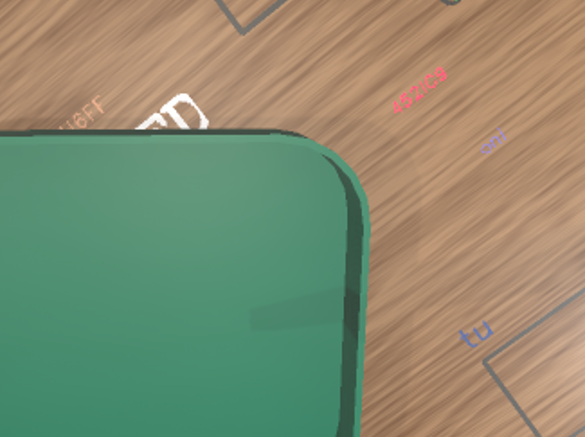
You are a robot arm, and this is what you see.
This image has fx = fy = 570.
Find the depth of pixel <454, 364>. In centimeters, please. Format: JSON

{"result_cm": 19.5}

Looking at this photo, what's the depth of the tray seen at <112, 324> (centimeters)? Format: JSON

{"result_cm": 17.1}

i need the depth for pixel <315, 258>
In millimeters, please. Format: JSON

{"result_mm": 176}

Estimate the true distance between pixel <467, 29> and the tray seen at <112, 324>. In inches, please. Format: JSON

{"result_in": 5.4}

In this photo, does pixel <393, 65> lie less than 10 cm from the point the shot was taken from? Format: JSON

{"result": false}

